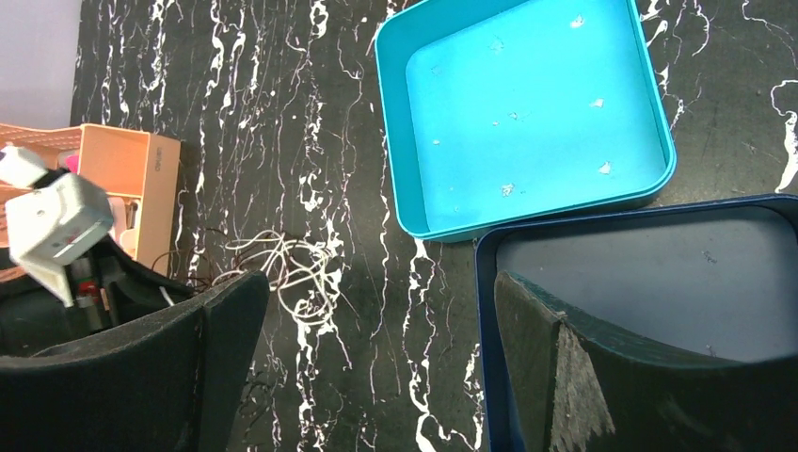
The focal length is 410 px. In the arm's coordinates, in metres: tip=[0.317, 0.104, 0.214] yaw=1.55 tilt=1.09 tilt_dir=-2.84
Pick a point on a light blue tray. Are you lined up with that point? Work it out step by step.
Light blue tray: pixel (527, 131)
Where the gripper would land if lowered vertically: (515, 279)
Gap right in the picture ≈ 0.016 m
Gap up in the picture ≈ 0.116 m
Picture right, in the arm's axes = (cos(yaw), sin(yaw)) = (cos(1.55), sin(1.55)) = (0.021, 1.000)
Picture up, in the arm's axes = (-sin(yaw), cos(yaw)) = (-1.000, 0.021)
Move = gap right × picture right + gap up × picture up = 0.016 × (0.021, 1.000) + 0.116 × (-1.000, 0.021) = (-0.116, 0.018) m
New position = tip + move = (0.317, 0.104) + (-0.116, 0.018) = (0.201, 0.122) m
Distance to move = √((-0.116)² + 0.018²) = 0.117 m
Lined up (within 0.02 m)? 0.117 ≥ 0.02, so no
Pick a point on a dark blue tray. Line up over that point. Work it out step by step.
Dark blue tray: pixel (641, 263)
Where the gripper would land if lowered vertically: (515, 279)
Gap right in the picture ≈ 0.087 m
Gap up in the picture ≈ 0.010 m
Picture right, in the arm's axes = (cos(yaw), sin(yaw)) = (cos(1.55), sin(1.55)) = (0.021, 1.000)
Picture up, in the arm's axes = (-sin(yaw), cos(yaw)) = (-1.000, 0.021)
Move = gap right × picture right + gap up × picture up = 0.087 × (0.021, 1.000) + 0.010 × (-1.000, 0.021) = (-0.008, 0.087) m
New position = tip + move = (0.317, 0.104) + (-0.008, 0.087) = (0.309, 0.191) m
Distance to move = √((-0.008)² + 0.087²) = 0.087 m
Lined up already (within 0.02 m)? 0.087 ≥ 0.02, so no
